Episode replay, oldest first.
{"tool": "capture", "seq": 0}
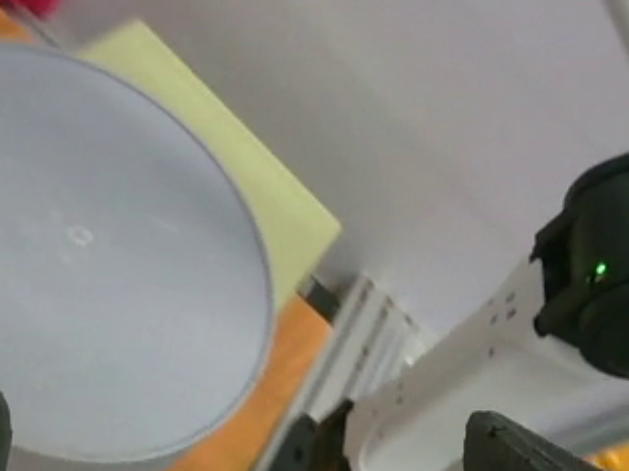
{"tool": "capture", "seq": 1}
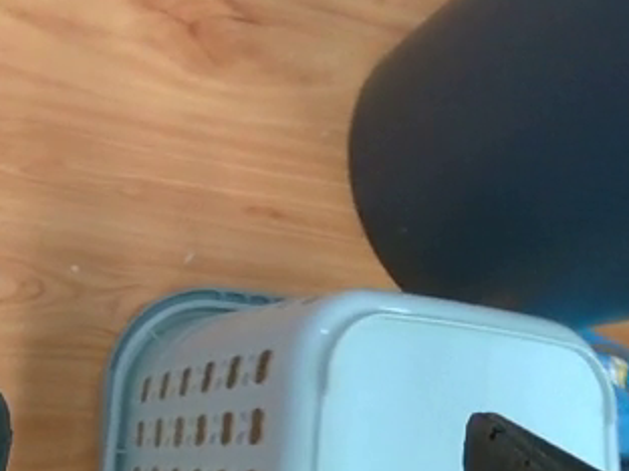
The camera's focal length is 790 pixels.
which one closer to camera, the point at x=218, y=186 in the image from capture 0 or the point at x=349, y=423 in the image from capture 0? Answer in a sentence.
From the camera's viewpoint, the closer of the point at x=218, y=186 in the image from capture 0 and the point at x=349, y=423 in the image from capture 0 is the point at x=218, y=186 in the image from capture 0.

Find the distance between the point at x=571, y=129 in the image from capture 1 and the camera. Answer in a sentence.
The point at x=571, y=129 in the image from capture 1 has a depth from the camera of 14.1 in.

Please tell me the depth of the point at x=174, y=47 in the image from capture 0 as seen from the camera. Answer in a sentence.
The point at x=174, y=47 in the image from capture 0 sits 31.5 in from the camera.

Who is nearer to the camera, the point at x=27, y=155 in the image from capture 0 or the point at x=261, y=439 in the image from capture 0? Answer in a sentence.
Of the point at x=27, y=155 in the image from capture 0 and the point at x=261, y=439 in the image from capture 0, nearest the camera position is the point at x=27, y=155 in the image from capture 0.

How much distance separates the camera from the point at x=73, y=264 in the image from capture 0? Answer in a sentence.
The camera's distance to the point at x=73, y=264 in the image from capture 0 comes out to 11.9 in.

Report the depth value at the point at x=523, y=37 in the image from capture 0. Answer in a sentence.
Measured from the camera, the point at x=523, y=37 in the image from capture 0 is 27.0 in away.

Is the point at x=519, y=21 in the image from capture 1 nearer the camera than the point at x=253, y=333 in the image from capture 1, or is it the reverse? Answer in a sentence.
Depth-wise, of the point at x=519, y=21 in the image from capture 1 and the point at x=253, y=333 in the image from capture 1, the nearer is the point at x=253, y=333 in the image from capture 1.

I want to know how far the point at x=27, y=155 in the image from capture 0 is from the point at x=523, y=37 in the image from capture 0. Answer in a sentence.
The distance from the point at x=27, y=155 in the image from capture 0 to the point at x=523, y=37 in the image from capture 0 is 19.1 in.

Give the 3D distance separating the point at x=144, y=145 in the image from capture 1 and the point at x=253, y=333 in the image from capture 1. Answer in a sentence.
The estimated distance from the point at x=253, y=333 in the image from capture 1 to the point at x=144, y=145 in the image from capture 1 is 7.4 in.

